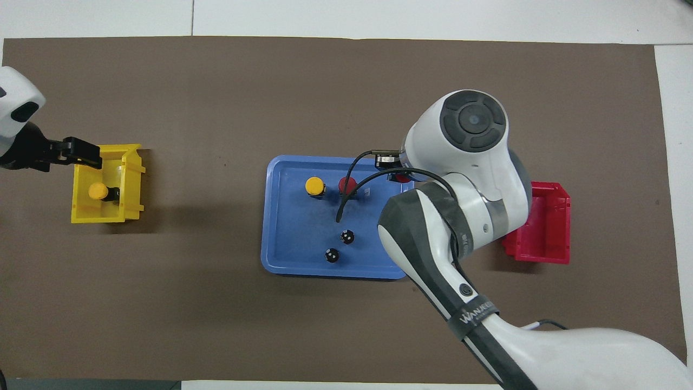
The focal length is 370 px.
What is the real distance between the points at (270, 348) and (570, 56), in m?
0.977
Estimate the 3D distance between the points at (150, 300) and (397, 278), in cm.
55.0
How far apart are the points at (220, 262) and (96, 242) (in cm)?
28.6
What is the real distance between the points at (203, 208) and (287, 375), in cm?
41.5
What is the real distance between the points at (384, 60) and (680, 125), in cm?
71.7
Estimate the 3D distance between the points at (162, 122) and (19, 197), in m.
0.367
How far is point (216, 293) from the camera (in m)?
0.834
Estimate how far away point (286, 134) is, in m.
0.879
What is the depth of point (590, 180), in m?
0.859
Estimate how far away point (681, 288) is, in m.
0.833
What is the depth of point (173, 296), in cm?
82.6
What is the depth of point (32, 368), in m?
0.811
